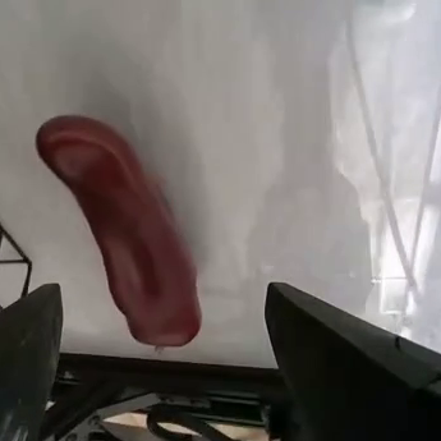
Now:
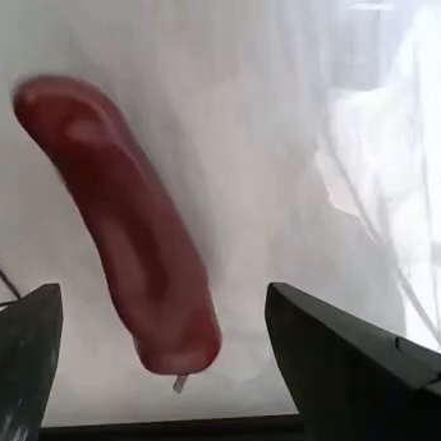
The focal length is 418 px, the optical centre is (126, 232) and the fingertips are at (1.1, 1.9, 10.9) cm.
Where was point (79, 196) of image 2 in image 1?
[92, 220]
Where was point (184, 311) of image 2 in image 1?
[171, 306]
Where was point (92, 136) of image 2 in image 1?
[105, 175]
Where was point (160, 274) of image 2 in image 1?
[153, 280]
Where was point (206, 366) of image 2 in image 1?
[186, 342]
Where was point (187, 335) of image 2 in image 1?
[171, 322]
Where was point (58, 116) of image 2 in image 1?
[75, 156]
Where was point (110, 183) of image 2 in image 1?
[118, 213]
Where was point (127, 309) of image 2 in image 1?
[122, 300]
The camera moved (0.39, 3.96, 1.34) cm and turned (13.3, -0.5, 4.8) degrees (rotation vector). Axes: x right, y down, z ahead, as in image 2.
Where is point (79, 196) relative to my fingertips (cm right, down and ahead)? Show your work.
Match in image 1: (92, 220)
Lens distortion: small
With the camera's turn undone = (92, 220) rotated by (-13.3, 0.5, -4.8) degrees = (98, 321)
Disparity in y = 321 - 196 = 125 px
Pixels from centre = 321 - 232 = 89 px
Depth = (focal length * move down - pixels from centre * move ahead) / disparity = (418 * 3.96 - 89 * 1.34) / 125 = (1655.28 - 119.26) / 125 = 1536.02 / 125 = 12.3 cm
Right of the camera = (x - centre x) * depth / focal length = (79 - 126) * 12.3 / 418 = -1.4 cm
Down from the camera = (y - centre y) * depth / focal length = (196 - 232) * 12.3 / 418 = -1.1 cm
From the fingertips = (right, down, depth) - fingertips = (-1.4, -1.1, 12.3) - (1.1, 1.9, 10.9) = (-2.5, -3.0, 1.4) cm
Would the fingertips close on that exact spot? no
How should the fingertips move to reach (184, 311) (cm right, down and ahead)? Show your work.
Match in image 1: (171, 306)
Lens distortion: small
With the camera's turn undone = (171, 306) rotated by (-13.3, 0.5, -4.8) degrees = (189, 408)
Disparity in y = 408 - 311 = 97 px
Pixels from centre = 408 - 232 = 176 px
Depth = (focal length * move down - pixels from centre * move ahead) / disparity = (418 * 3.96 - 176 * 1.34) / 97 = (1655.28 - 235.84) / 97 = 1419.44 / 97 = 14.6 cm
Right of the camera = (x - centre x) * depth / focal length = (184 - 126) * 14.6 / 418 = 2.0 cm
Down from the camera = (y - centre y) * depth / focal length = (311 - 232) * 14.6 / 418 = 2.8 cm
From the fingertips = (right, down, depth) - fingertips = (2.0, 2.8, 14.6) - (1.1, 1.9, 10.9) = (0.9, 0.9, 3.7) cm
Would the fingertips close on that exact spot? no
